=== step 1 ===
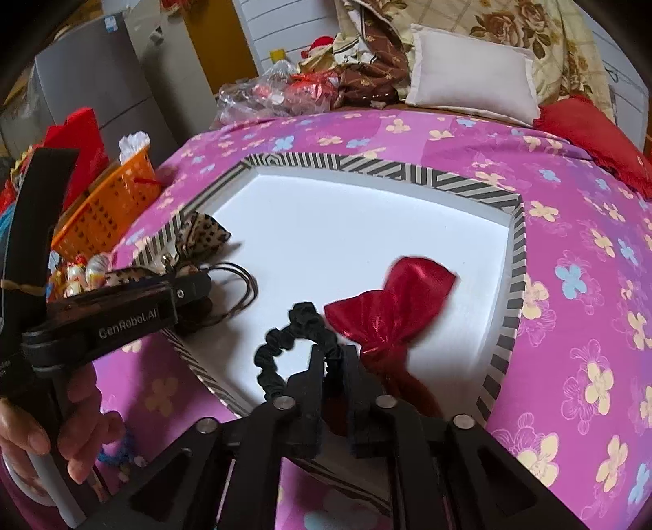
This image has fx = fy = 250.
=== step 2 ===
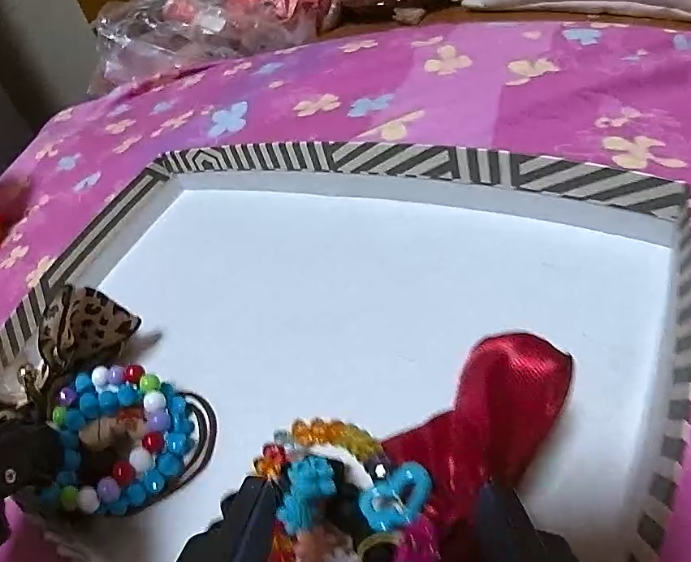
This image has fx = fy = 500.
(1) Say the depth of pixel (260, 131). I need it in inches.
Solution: 16
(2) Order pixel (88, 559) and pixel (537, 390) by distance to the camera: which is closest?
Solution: pixel (537, 390)
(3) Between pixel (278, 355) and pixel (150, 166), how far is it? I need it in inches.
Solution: 8
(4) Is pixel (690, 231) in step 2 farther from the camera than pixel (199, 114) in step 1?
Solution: no
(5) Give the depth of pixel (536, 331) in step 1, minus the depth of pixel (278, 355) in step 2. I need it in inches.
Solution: -4
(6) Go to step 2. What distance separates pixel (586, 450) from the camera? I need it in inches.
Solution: 6
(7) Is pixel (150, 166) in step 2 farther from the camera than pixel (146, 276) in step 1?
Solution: yes
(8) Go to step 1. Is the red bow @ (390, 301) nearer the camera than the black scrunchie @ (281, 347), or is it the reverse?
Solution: red bow
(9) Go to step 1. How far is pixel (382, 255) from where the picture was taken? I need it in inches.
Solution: 7
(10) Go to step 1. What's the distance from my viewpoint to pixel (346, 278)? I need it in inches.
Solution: 7
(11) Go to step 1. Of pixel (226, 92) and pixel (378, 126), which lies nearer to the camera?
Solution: pixel (378, 126)
